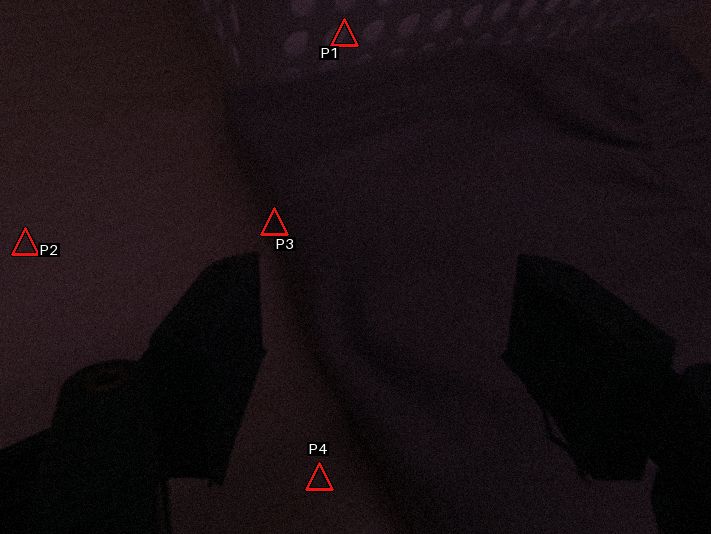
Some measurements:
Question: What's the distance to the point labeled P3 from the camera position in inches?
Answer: 6.3in

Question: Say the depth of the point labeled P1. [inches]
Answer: 6.4in

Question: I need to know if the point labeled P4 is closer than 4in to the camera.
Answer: no

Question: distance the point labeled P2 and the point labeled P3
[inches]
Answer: 3.1in

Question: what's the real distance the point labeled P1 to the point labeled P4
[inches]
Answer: 5.6in

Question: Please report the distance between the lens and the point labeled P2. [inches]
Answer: 5.9in

